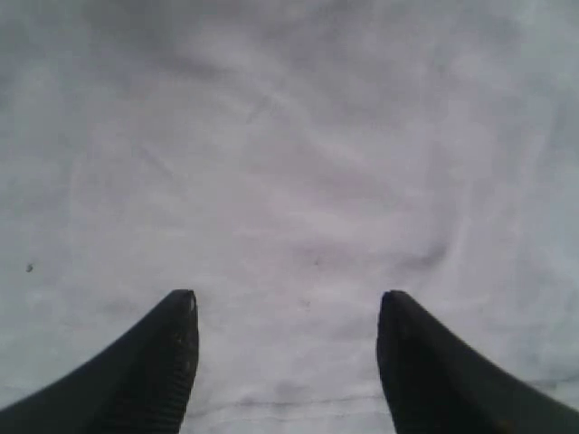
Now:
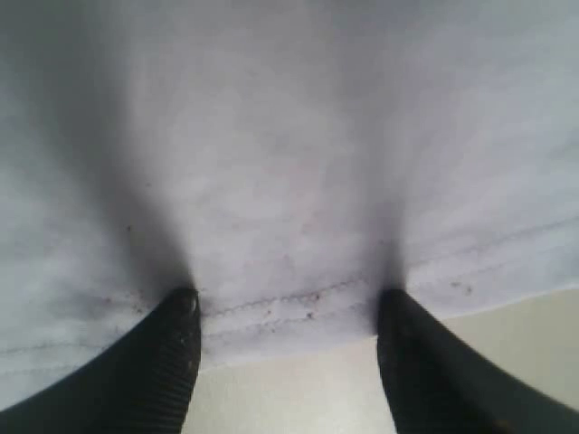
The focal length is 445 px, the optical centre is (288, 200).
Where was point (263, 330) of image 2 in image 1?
hidden
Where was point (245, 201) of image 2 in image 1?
[511, 315]
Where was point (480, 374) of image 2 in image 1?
on the gripper
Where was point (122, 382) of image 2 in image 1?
on the gripper
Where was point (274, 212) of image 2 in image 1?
[529, 324]
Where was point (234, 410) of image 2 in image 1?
out of view
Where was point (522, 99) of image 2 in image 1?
out of view
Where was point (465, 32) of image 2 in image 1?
out of view
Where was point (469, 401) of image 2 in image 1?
on the gripper
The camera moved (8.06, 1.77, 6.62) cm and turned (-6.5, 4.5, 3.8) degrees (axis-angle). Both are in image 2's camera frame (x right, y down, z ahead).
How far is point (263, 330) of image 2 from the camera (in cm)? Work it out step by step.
Same point in image 1: hidden, so can't triangulate
Estimated depth: about 12.2 cm
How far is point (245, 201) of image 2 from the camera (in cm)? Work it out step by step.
Same point in image 1: (511, 315)
Lens distortion: small
Corrected for the turn = (511, 315) rotated by (6.5, -4.5, -3.8) degrees = (470, 246)
Shift in x = 470 - 245 = 225 px
Pixels from centre = 470 - 288 = 182 px
Depth = (focal length * move right - pixels from centre * move ahead) / shift = (445 * 8.06 - 182 * 6.62) / 225 = (3586.7 - 1204.84) / 225 = 2381.86 / 225 = 10.6 cm
